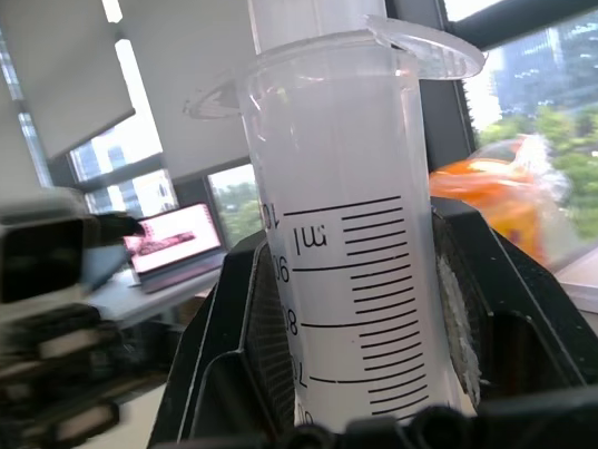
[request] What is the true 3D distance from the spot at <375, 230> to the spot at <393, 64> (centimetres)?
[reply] approximately 3.0 cm
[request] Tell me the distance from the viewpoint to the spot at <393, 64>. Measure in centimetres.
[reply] approximately 7.7 cm
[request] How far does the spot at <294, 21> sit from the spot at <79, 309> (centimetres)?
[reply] approximately 16.5 cm
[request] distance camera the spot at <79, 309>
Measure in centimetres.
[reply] approximately 19.3 cm
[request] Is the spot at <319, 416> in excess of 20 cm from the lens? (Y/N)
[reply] N
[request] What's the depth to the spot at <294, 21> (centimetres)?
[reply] approximately 8.0 cm
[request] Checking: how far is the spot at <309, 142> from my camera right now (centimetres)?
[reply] approximately 7.8 cm
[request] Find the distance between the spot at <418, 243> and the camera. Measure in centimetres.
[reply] approximately 8.1 cm
